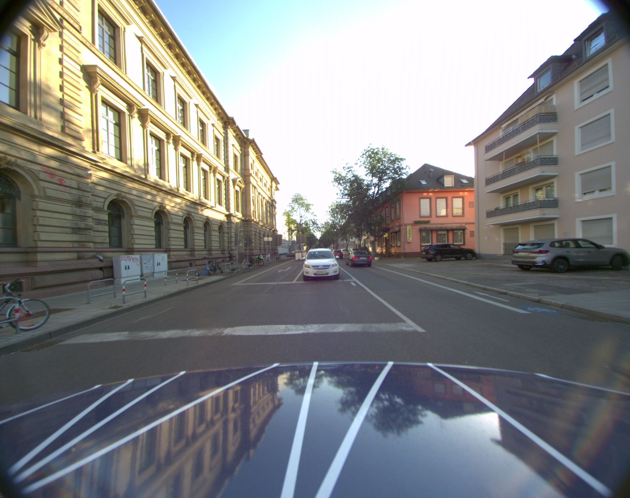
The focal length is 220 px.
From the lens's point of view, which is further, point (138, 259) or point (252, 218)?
point (252, 218)

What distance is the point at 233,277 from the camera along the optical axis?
48.0 feet

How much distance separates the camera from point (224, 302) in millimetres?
7594

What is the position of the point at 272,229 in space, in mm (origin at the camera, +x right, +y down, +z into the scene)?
(-8538, -4310, 43179)

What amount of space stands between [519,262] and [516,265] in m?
0.22

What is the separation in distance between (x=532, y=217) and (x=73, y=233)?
24379 mm

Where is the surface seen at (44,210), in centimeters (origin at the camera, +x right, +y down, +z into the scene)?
(-969, -147, 788)

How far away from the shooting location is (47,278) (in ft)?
25.8

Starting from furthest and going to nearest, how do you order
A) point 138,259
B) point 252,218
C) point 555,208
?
point 252,218 > point 555,208 > point 138,259

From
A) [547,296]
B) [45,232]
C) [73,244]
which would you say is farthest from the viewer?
[73,244]

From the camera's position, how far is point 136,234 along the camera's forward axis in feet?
40.2

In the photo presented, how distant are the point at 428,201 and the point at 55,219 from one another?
3061 centimetres

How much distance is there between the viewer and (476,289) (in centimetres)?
887

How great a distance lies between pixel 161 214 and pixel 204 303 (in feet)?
34.6

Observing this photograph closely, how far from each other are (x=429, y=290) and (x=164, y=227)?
16.3m

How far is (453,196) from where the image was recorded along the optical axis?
27048 mm

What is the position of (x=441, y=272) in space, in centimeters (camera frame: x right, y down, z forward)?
(794, 131, 1397)

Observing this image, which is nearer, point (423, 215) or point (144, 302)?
point (144, 302)

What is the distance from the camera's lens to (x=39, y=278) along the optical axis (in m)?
7.64

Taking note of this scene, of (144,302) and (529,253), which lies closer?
(144,302)

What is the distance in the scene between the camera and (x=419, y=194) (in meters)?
27.1

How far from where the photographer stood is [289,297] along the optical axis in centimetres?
799

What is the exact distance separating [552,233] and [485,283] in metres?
9.60
